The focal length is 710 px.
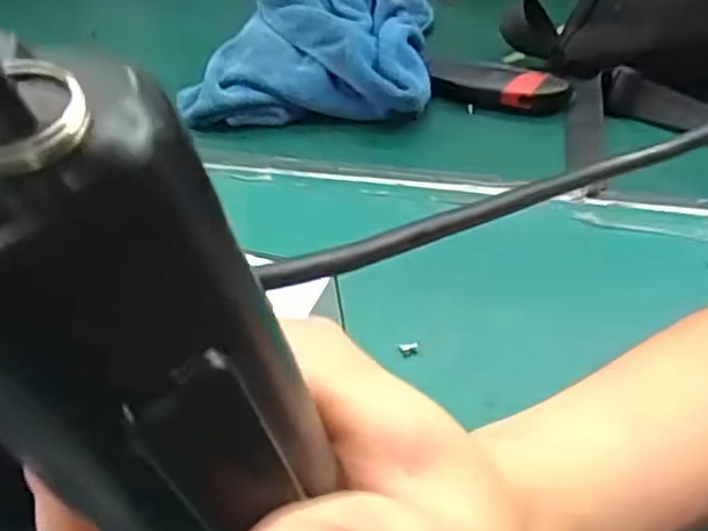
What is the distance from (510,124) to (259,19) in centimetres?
21.8

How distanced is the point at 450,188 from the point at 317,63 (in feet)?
0.534

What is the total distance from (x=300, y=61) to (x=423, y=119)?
0.107 meters

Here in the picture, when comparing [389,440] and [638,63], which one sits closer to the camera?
[389,440]

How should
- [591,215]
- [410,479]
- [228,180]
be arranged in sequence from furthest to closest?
[228,180] > [591,215] > [410,479]

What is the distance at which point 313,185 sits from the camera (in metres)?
0.509

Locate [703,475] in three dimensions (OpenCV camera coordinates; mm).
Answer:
(104, 63, 202)

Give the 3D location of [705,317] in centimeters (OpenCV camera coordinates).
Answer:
(13.3, 2.0, 26.4)

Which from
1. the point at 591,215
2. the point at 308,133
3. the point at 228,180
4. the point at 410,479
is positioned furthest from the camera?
the point at 308,133

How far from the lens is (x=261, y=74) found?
0.575 meters

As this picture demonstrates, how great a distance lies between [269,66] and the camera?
1.895 ft

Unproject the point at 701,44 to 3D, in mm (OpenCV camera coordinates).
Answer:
(252, -157, 529)

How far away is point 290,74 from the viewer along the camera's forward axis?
22.73 inches

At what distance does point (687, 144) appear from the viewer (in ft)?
0.815

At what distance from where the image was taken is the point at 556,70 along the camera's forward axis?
59.2cm

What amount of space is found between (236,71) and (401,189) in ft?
0.577

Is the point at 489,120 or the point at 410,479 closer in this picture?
the point at 410,479

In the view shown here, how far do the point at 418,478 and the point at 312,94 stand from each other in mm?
479

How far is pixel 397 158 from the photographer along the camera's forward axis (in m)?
0.530

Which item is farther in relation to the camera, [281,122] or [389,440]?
[281,122]

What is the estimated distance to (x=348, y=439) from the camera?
0.426ft

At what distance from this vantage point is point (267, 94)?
573 mm

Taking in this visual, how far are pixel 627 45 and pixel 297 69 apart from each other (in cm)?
25.2
